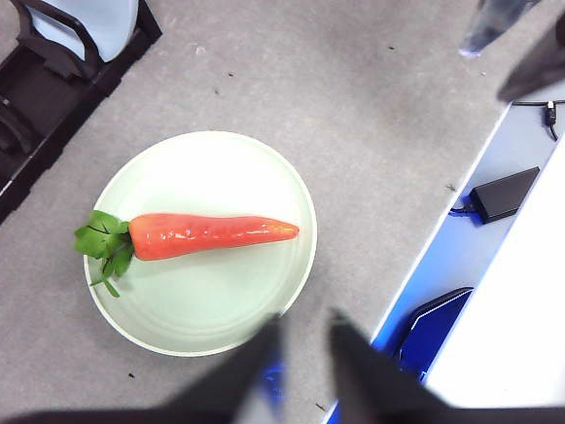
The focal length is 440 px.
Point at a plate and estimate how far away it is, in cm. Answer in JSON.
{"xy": [201, 291], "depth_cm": 38.3}
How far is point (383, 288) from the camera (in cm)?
37.5
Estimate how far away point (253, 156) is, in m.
0.396
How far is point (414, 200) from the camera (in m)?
0.398
